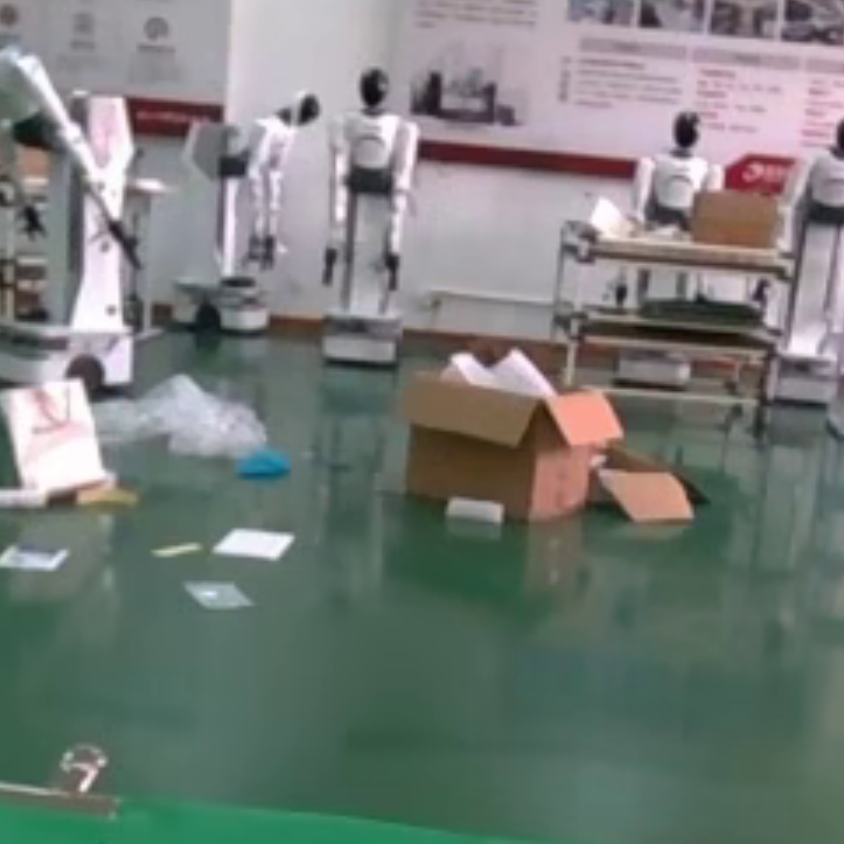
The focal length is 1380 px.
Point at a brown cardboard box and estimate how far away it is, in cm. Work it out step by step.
Position in the image: (495, 446)
Endpoints: (410, 440), (591, 460)
Apparent span = √((591 - 410)² + (460 - 440)²) = 182 px
Real span ≈ 57.7 cm
Depth = focal length × real span / apparent span = 1380 × 57.7 / 182 = 437.5 cm
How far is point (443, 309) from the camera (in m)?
6.83
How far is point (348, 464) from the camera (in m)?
5.13
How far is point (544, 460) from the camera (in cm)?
418.6
